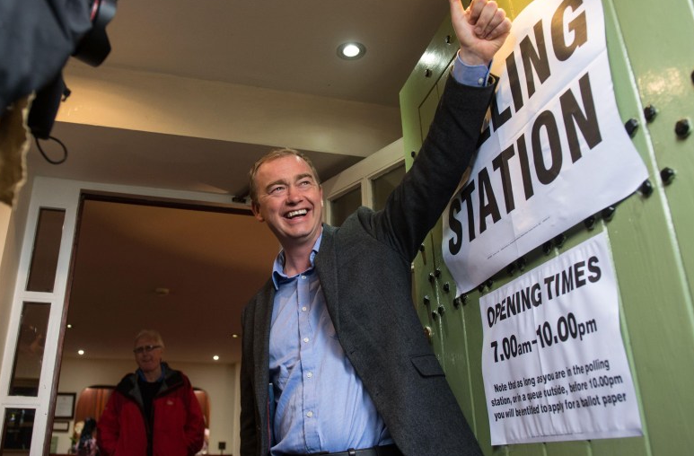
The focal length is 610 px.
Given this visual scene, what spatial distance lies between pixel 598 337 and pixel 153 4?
80.5 inches

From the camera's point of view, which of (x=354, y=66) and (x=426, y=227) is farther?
(x=354, y=66)

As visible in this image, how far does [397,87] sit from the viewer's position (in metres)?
2.96

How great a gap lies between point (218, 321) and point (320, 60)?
559 cm

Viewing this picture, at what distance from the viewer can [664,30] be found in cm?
89

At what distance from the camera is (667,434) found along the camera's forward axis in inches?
33.2

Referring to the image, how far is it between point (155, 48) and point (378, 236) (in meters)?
1.63

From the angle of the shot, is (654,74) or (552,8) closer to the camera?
(654,74)

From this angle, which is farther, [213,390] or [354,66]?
[213,390]

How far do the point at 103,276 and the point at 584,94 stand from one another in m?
5.44

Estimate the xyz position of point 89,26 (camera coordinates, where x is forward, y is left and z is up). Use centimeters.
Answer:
(68, 29, 23)

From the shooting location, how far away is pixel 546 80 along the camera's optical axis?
1.15 m

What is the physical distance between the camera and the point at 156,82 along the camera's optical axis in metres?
2.76

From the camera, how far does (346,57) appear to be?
2.71 m

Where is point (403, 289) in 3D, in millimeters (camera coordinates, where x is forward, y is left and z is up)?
(1439, -133, -145)

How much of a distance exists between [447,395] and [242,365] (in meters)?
0.71

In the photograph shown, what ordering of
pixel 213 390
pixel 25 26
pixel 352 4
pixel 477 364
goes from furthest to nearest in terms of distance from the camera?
pixel 213 390 > pixel 352 4 > pixel 477 364 > pixel 25 26

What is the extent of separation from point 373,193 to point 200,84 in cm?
97

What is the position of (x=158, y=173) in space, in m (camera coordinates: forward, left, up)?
(3.01, 0.94, 0.27)

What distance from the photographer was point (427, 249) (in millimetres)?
1745

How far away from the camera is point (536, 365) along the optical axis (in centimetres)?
115

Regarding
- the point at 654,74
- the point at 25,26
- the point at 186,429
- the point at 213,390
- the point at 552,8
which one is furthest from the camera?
the point at 213,390

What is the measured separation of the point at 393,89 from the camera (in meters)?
2.98
